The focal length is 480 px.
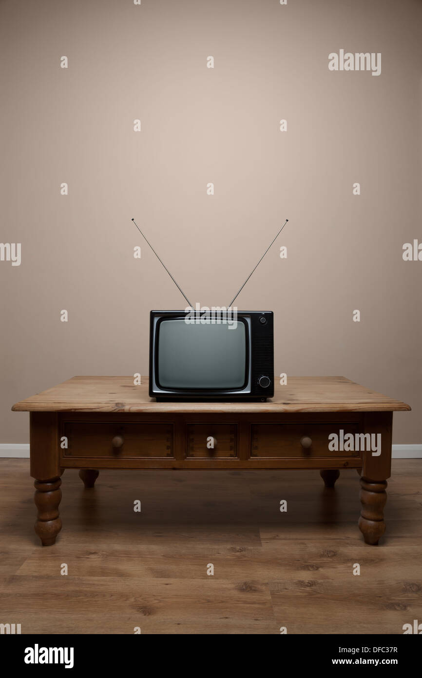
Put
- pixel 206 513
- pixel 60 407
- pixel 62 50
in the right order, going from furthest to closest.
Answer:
pixel 62 50, pixel 206 513, pixel 60 407

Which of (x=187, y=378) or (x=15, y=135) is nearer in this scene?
(x=187, y=378)

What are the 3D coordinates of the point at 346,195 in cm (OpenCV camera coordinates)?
(74, -78, 263)

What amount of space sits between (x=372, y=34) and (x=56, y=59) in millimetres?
1706

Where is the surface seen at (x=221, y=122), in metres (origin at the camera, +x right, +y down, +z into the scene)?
(0.06, -1.17, 2.60)

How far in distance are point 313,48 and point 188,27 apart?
0.68 metres

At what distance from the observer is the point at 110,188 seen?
8.57 ft

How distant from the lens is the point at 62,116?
261 cm

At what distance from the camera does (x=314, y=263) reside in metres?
2.64

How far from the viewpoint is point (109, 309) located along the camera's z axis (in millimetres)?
2654

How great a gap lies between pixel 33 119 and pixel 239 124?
1.11 m

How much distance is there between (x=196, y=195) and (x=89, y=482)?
1.56 meters

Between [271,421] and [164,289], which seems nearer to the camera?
[271,421]

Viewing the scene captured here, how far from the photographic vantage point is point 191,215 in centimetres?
262

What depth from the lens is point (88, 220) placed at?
2.62m

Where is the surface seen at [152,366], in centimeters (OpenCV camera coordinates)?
(-20, 9, 163)

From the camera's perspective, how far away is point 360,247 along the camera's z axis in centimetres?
264

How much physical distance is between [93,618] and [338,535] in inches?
35.1

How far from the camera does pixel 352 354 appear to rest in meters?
2.68

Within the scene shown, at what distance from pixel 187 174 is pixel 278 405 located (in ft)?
5.10

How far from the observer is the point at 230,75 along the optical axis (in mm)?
2592

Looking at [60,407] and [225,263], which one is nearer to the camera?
[60,407]

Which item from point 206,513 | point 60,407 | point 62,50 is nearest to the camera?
point 60,407
